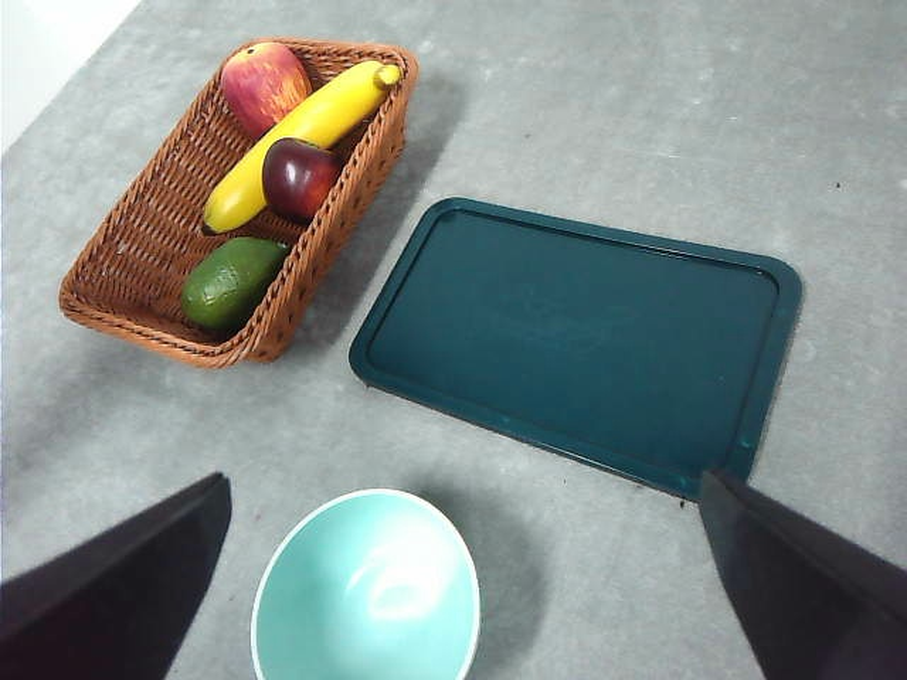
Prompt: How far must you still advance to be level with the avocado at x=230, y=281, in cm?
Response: 32.4 centimetres

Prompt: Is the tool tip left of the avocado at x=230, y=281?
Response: no

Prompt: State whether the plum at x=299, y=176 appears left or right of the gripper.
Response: left

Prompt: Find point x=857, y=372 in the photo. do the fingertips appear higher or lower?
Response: lower

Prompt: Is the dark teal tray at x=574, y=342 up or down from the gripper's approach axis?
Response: down

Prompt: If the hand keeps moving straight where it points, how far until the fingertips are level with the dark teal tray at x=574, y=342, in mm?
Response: 281 millimetres

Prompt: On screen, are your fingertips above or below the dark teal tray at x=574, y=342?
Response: below

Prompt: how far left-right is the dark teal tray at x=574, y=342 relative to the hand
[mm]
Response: right 71 millimetres

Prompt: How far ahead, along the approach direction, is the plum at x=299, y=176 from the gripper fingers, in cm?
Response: 37.1 centimetres

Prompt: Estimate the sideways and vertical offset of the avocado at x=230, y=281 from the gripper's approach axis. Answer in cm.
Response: left 16.2 centimetres, then down 5.1 centimetres

